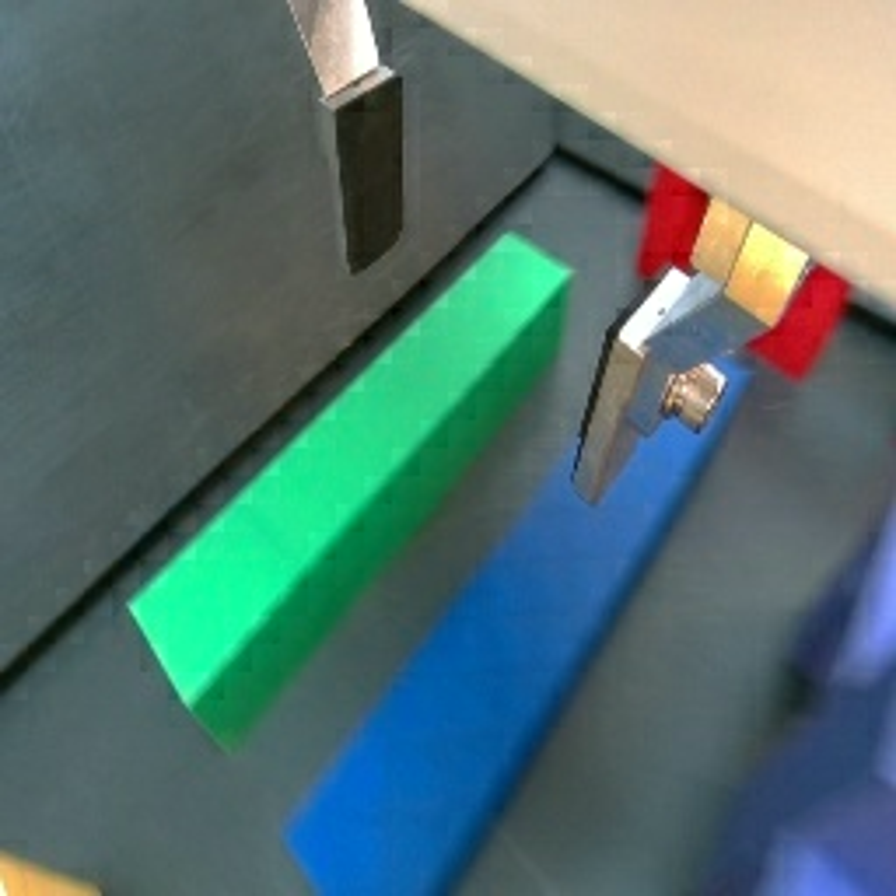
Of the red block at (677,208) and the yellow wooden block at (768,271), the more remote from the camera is the red block.
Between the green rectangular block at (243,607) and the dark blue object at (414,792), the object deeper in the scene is the green rectangular block.
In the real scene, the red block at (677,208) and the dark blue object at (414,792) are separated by 23 cm, point to point.
